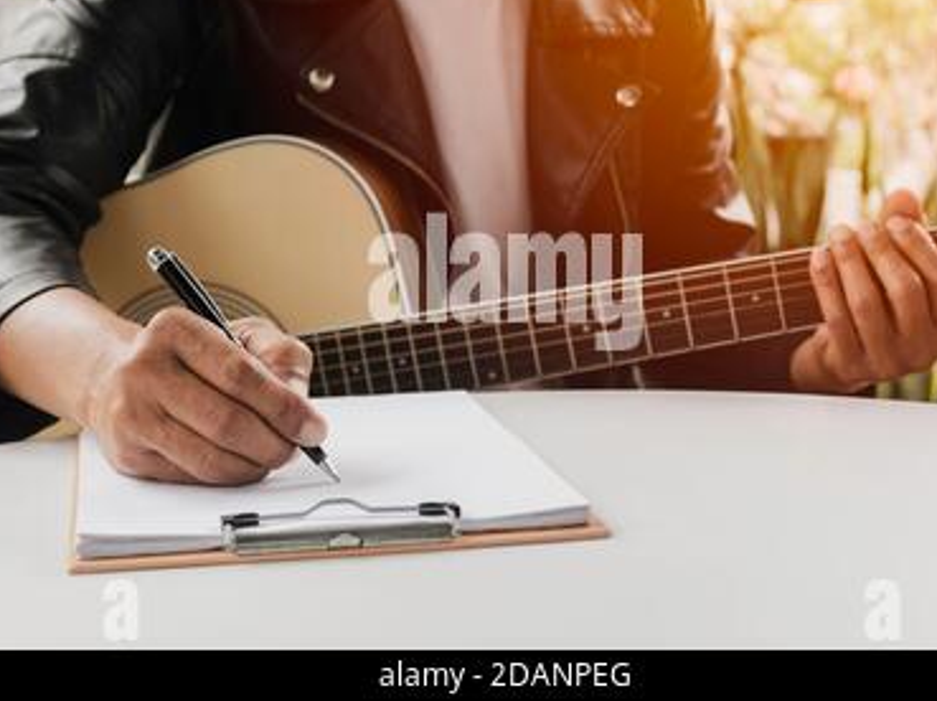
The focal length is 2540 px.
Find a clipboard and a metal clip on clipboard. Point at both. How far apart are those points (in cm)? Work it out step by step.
Clipboard: at (333, 539), depth: about 106.2 cm
Metal clip on clipboard: at (341, 529), depth: about 106.3 cm
Difference across the image: about 0.5 cm
Depth difference = 106.3 - 106.2 = 0.1 cm
Straight-line distance = sqrt(difference across the image^2 + depth difference^2) = sqrt(0.5^2 + 0.1^2) = 0.5 cm
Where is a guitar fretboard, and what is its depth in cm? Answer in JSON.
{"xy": [590, 326], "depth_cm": 144.8}
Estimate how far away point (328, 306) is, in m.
1.523
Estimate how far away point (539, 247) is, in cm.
173.4
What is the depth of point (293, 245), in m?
1.541
